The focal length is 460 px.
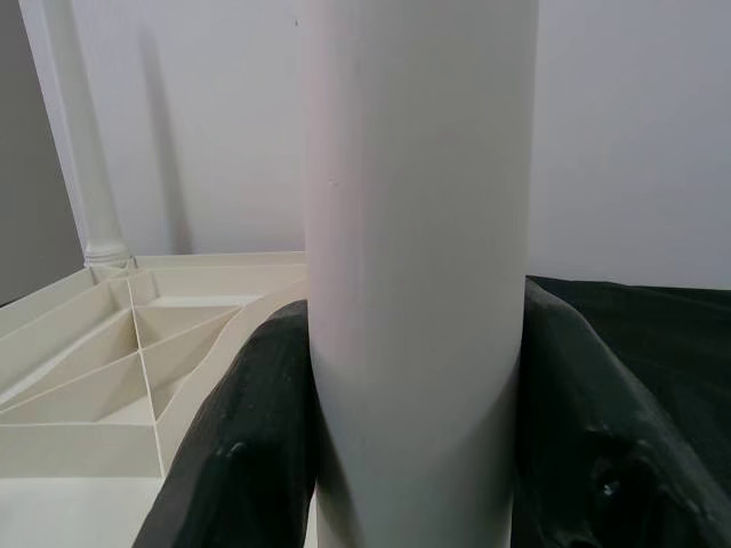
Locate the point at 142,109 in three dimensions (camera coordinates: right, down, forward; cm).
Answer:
(-29.8, -21.2, 61.1)

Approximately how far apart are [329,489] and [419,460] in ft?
0.053

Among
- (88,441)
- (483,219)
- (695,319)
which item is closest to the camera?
(483,219)

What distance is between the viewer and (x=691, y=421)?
10.85 inches

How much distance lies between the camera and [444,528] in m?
0.068

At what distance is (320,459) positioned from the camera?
7.0cm

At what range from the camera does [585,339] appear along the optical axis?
0.064 m

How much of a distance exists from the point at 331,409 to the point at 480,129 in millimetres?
44

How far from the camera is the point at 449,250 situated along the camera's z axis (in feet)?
0.197

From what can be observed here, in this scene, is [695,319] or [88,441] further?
[695,319]

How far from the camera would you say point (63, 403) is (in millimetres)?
286

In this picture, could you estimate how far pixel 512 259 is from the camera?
0.065 metres

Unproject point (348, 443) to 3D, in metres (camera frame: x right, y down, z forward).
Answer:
(-0.002, 0.025, 0.067)

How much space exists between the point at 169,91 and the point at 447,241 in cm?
63.8

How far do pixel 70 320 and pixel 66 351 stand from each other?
0.157ft

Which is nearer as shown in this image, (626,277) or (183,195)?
(626,277)

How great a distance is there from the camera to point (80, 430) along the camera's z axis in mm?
247

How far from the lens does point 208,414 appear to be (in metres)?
0.059

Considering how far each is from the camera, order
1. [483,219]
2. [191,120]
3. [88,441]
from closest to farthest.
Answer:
[483,219]
[88,441]
[191,120]

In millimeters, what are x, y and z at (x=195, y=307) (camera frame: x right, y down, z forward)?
(-146, 34, 394)

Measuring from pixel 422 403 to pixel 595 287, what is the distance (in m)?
0.470

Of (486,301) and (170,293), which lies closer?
(486,301)

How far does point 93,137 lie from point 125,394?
1.181 feet
